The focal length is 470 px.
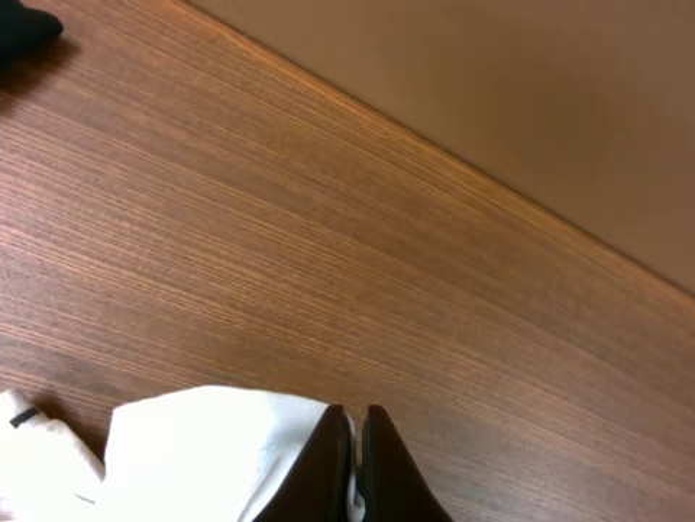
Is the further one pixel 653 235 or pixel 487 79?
pixel 653 235

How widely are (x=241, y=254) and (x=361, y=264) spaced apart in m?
0.08

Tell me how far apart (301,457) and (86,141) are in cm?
28.1

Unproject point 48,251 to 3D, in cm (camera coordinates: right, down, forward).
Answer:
(-16.8, -0.5, 26.7)

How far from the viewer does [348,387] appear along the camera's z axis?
11.98 inches

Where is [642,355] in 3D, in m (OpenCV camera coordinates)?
(0.251, 0.081, 0.389)

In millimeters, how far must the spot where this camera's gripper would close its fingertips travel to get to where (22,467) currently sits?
195

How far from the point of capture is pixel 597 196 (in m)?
0.35

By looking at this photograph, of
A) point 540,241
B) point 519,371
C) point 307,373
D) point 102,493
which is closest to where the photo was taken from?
point 102,493

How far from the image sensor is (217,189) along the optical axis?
305mm

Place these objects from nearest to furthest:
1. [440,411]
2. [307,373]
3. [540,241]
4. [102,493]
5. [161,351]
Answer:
1. [102,493]
2. [161,351]
3. [307,373]
4. [440,411]
5. [540,241]

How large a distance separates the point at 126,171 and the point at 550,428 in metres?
0.34

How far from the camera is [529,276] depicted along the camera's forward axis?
0.37 m

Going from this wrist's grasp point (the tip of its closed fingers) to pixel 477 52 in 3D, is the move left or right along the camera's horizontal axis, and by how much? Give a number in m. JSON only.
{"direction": "right", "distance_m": 0.073}

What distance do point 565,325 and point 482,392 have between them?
0.10 metres

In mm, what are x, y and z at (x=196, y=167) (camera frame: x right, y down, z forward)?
(-97, -60, 303)

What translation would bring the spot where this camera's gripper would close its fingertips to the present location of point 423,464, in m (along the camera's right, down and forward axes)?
(0.049, 0.101, 0.214)

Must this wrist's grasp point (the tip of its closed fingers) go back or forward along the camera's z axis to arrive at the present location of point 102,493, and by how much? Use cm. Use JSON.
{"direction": "forward", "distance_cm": 13.3}

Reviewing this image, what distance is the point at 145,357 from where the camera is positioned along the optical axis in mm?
271

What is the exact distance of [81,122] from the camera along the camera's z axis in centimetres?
28.7

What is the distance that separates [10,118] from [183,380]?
18.2 centimetres

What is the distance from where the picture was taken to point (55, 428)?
0.725ft

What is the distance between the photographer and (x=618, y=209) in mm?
351

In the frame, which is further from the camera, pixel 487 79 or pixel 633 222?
pixel 633 222

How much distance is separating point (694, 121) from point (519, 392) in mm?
207

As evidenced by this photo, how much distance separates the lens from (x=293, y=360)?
297 mm
